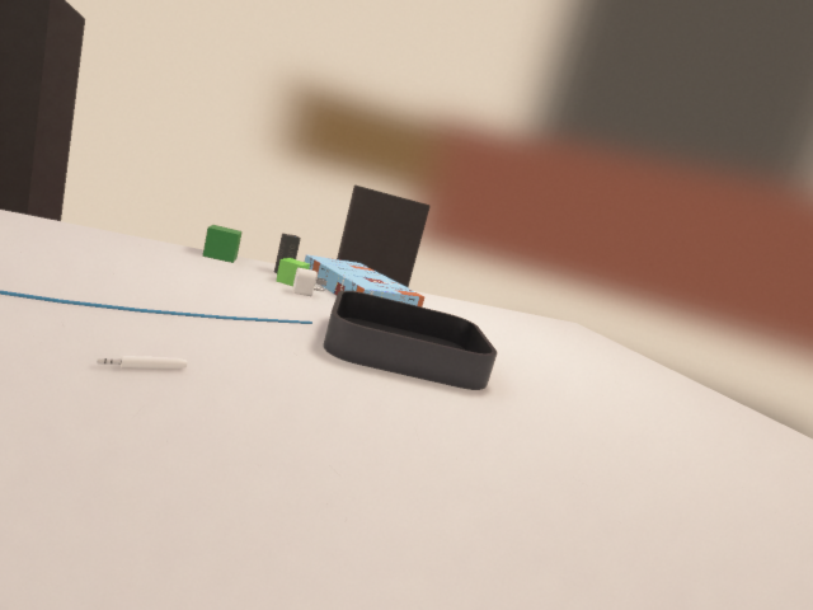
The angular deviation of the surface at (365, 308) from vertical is 0°.
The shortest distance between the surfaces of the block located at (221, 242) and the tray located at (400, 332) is 9.4 inches.
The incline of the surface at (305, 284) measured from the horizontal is 90°.
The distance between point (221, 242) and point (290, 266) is 4.8 inches.
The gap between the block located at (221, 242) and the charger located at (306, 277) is 5.1 inches.
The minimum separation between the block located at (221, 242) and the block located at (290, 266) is 3.3 inches.
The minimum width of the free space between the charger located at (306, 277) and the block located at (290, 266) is 0.8 inches.
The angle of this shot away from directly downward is 79°.
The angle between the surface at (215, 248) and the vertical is 0°.
